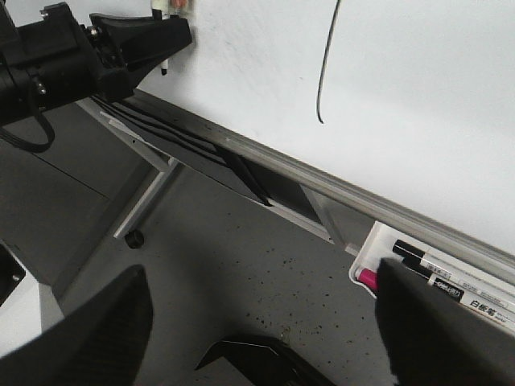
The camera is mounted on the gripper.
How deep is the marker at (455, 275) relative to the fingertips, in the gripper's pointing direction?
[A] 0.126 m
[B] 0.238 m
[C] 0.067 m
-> [B] 0.238 m
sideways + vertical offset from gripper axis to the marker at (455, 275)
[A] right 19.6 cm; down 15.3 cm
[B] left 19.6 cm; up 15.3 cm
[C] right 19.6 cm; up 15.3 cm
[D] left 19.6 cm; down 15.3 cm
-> [A] right 19.6 cm; down 15.3 cm
